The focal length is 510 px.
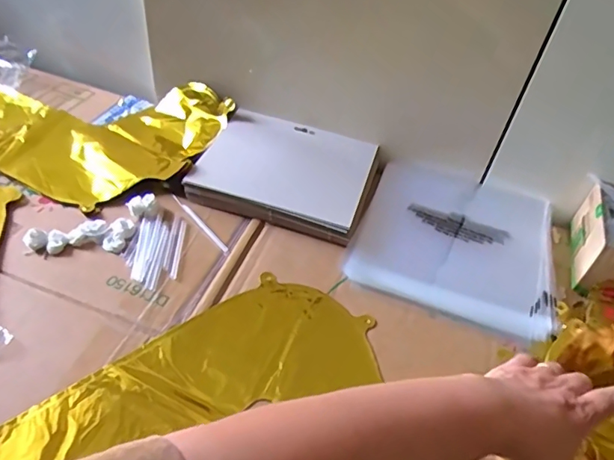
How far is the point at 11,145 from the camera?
0.618m

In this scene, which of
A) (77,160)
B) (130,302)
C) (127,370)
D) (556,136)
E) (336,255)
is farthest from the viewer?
(556,136)

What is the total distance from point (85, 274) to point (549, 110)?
0.605 metres

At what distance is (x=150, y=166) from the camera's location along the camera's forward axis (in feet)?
1.977

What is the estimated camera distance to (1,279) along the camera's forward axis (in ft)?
1.583

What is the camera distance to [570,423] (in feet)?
1.165

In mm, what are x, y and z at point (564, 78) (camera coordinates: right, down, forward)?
(334, -198, 658)

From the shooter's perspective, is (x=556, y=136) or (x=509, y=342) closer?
(x=509, y=342)

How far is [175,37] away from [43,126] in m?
0.219

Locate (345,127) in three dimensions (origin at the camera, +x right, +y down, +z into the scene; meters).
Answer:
(0.064, -0.170, 0.839)

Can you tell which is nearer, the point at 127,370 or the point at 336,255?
the point at 127,370

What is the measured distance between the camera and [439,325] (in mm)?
501

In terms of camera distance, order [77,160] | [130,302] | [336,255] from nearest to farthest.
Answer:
[130,302], [336,255], [77,160]

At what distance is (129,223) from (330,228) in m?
0.217

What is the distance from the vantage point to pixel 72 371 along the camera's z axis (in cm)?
42.9

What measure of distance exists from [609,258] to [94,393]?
50.0 cm

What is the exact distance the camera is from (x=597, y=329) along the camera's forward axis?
43.3 centimetres

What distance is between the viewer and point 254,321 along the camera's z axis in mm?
474

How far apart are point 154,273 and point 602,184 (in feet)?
1.656

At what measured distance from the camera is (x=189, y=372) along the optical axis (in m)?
0.429

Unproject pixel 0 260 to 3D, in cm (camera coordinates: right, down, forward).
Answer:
(-29.8, 3.0, 49.2)

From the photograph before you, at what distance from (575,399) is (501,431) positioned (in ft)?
0.289

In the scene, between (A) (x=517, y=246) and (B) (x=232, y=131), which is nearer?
(A) (x=517, y=246)
